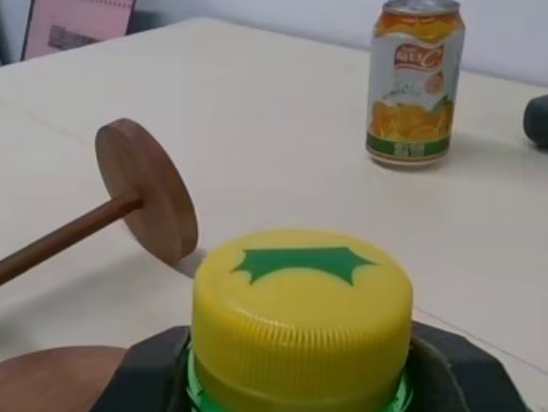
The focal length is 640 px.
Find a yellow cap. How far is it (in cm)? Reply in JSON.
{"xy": [301, 322], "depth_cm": 7.1}
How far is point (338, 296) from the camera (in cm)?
7.6
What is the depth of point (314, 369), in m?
0.07
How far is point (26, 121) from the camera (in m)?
0.64
